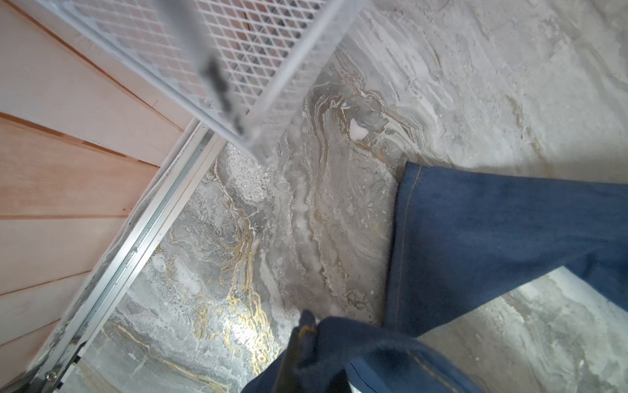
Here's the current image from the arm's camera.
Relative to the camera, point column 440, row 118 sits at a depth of 9.7 inches.
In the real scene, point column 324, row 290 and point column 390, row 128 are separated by 6.6 inches, point to point.
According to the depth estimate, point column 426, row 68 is 9.8 inches from the camera.
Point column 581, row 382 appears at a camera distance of 9.4 inches.
